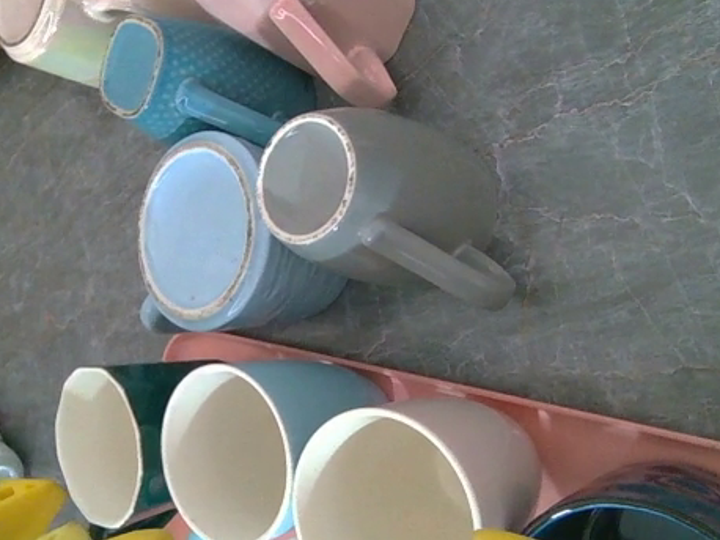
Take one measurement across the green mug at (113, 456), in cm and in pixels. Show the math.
Real span ≈ 8.6 cm
Opposite edges: (96, 525), (138, 363)
Span in pixels = √((138 − 96)² + (525 − 363)²) = 167 px
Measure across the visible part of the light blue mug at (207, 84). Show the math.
Real span ≈ 11.9 cm
Opposite edges: (103, 71), (315, 99)
Span in pixels = √((315 − 103)² + (99 − 71)²) = 214 px
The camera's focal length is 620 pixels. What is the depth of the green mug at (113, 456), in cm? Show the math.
Depth = focal length × real span / span in pixels = 620 × 8.6 / 167 = 31.9 cm
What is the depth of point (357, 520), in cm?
25.5
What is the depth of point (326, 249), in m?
0.249
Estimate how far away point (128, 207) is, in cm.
49.2
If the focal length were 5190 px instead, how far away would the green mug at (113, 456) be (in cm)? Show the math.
Depth = focal length × real span / span in pixels = 5190 × 8.6 / 167 = 267.3 cm
